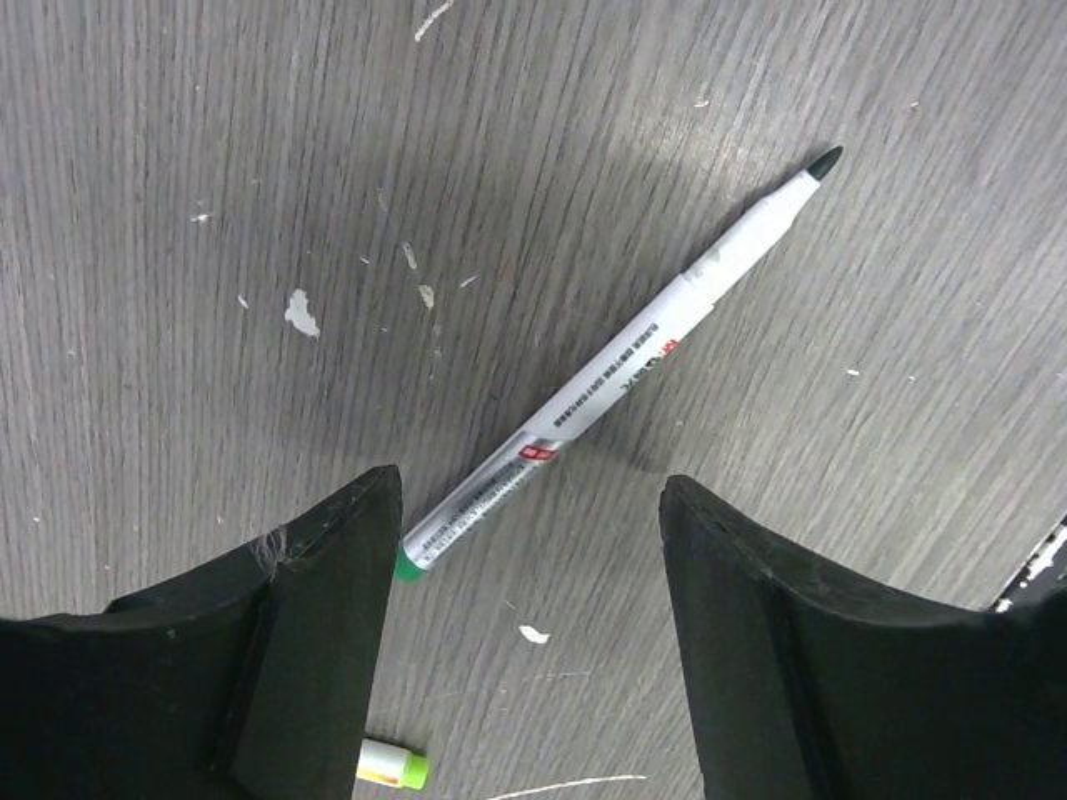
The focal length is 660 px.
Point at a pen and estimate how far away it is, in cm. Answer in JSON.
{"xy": [691, 295], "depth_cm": 13.1}
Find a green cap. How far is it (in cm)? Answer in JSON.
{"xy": [417, 767], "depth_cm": 20.2}
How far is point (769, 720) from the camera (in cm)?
8.0
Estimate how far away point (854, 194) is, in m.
0.13
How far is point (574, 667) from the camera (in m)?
0.19
